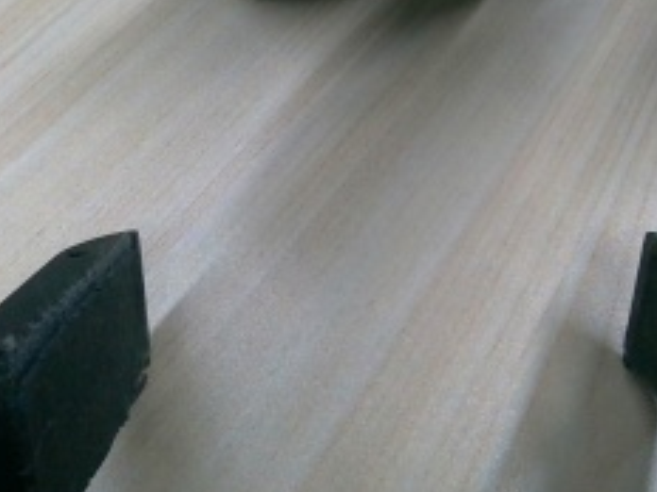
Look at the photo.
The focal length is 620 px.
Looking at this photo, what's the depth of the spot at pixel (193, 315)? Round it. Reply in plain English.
Roughly 11 centimeters from the viewpoint.

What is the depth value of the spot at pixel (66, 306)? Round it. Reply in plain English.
7 centimeters or so.

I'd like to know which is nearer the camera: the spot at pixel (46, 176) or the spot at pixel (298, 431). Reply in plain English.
The spot at pixel (298, 431), it seems.

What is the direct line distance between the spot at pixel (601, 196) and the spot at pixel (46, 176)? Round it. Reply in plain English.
It's about 11 centimeters.

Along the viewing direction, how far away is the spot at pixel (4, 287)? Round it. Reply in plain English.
About 11 centimeters.

